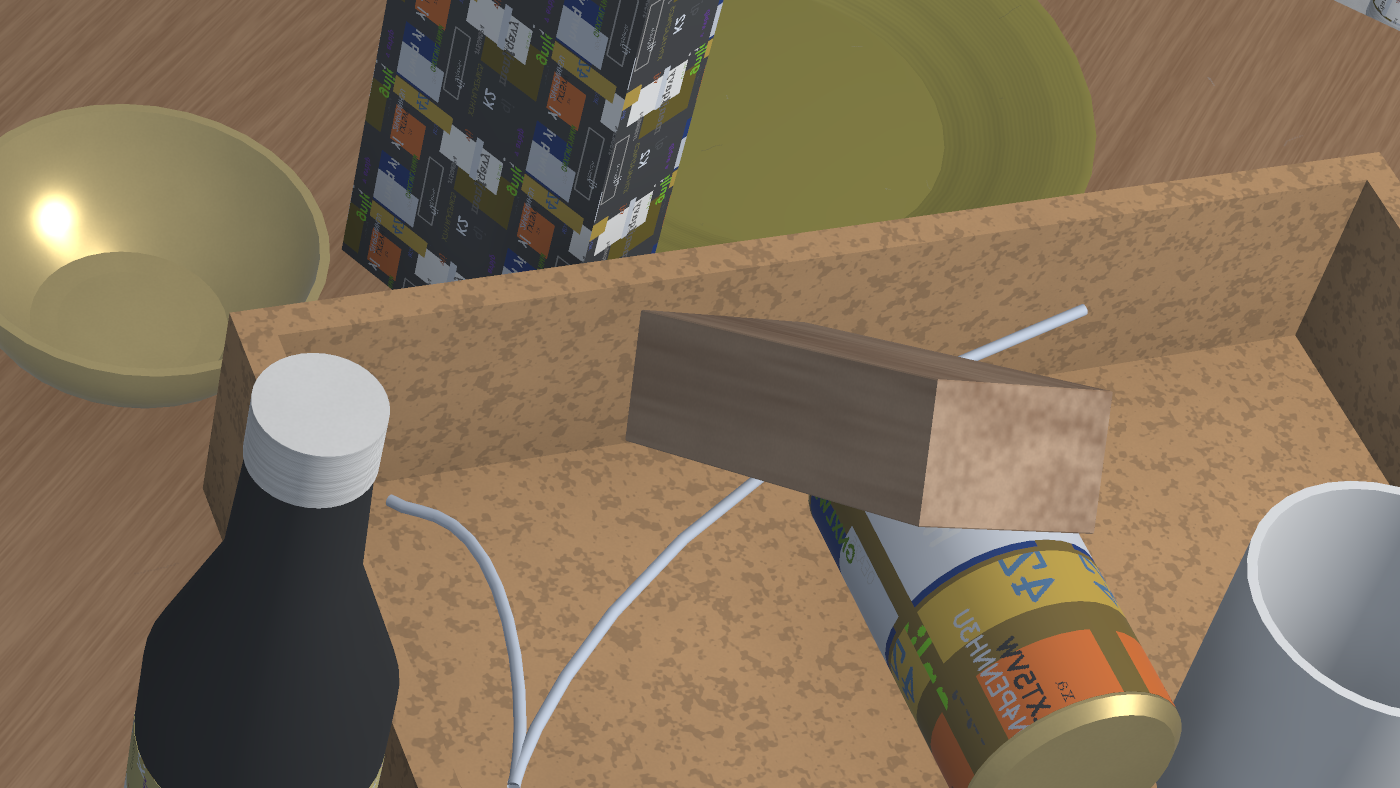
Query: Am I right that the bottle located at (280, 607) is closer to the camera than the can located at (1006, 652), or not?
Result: Yes.
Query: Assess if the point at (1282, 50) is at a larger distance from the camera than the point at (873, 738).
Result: Yes.
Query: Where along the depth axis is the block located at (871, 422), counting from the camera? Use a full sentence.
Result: The block located at (871, 422) lies at roughly 0.928 metres from the camera.
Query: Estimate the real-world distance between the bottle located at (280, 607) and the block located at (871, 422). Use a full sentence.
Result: The real-world distance between the bottle located at (280, 607) and the block located at (871, 422) is approximately 0.185 metres.
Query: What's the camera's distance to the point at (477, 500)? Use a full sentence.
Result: The picture puts the point at (477, 500) at a depth of 1.080 metres.
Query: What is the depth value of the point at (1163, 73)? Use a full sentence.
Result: From the viewpoint of this photo, the point at (1163, 73) is 1.282 metres away.
